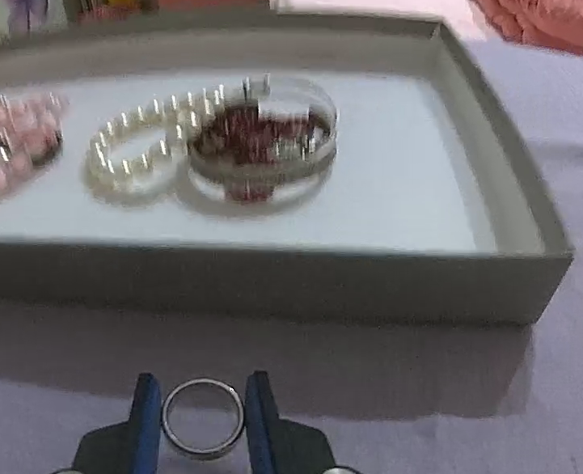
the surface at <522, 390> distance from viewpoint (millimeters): 141
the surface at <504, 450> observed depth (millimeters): 127
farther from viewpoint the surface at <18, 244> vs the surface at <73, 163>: surface at <73, 163>
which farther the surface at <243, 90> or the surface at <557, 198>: surface at <243, 90>
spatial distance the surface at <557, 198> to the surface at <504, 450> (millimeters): 129
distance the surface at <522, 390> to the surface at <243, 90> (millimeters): 206
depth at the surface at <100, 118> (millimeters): 254
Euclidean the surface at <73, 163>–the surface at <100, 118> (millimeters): 42
